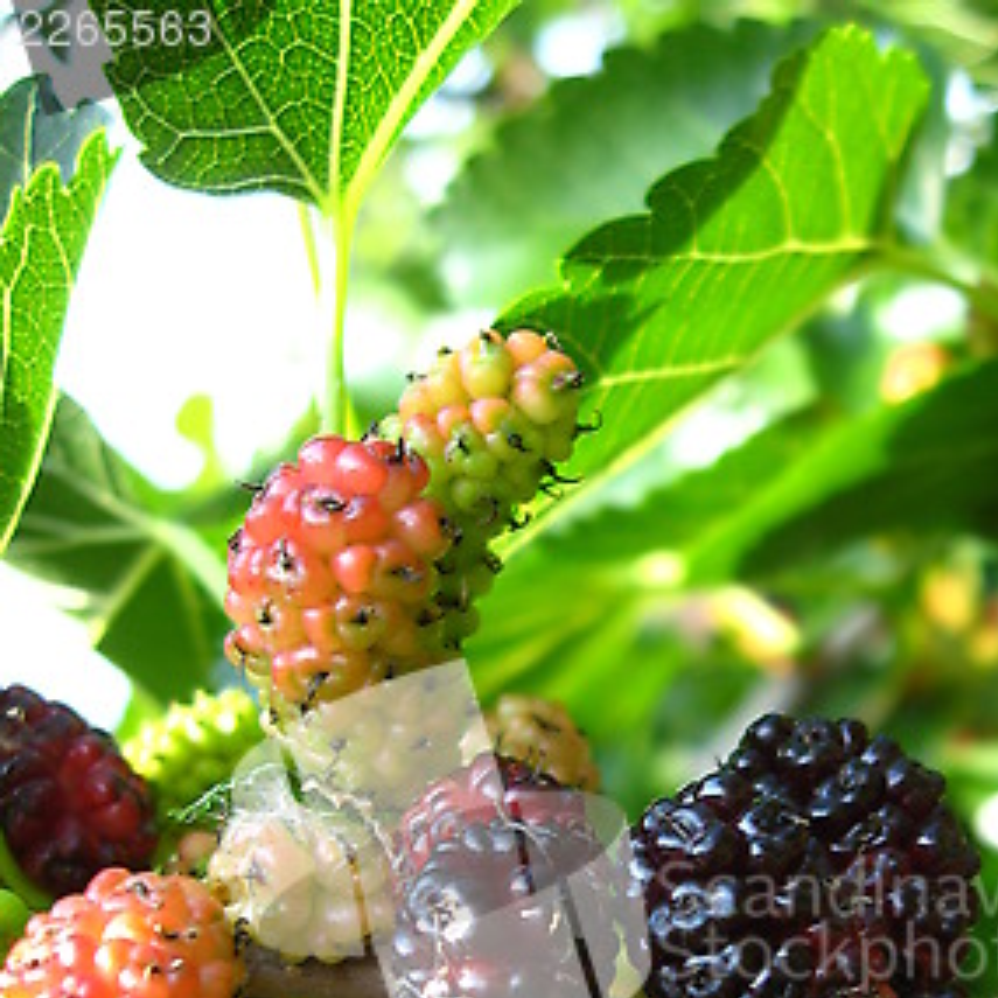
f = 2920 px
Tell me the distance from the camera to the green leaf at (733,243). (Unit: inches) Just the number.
10.0
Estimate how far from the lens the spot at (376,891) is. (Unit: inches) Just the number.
8.1
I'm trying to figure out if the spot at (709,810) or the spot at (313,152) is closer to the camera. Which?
spot at (709,810)
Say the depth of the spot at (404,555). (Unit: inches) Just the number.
8.0
